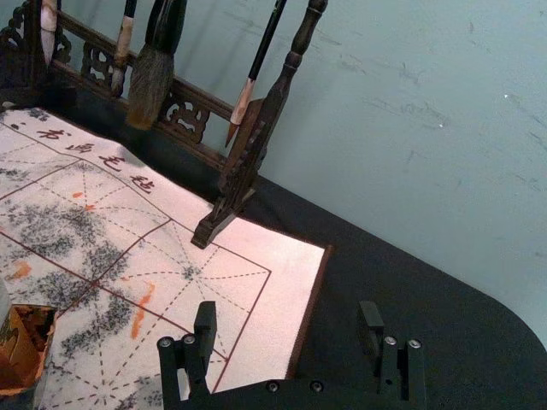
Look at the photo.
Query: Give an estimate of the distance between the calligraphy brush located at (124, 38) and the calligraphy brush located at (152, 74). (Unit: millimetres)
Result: 49
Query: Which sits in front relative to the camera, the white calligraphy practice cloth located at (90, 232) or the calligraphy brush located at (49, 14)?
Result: white calligraphy practice cloth
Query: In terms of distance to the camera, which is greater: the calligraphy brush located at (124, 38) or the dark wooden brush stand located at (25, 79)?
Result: dark wooden brush stand
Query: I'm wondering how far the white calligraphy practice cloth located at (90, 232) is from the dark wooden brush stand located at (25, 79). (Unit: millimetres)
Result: 203
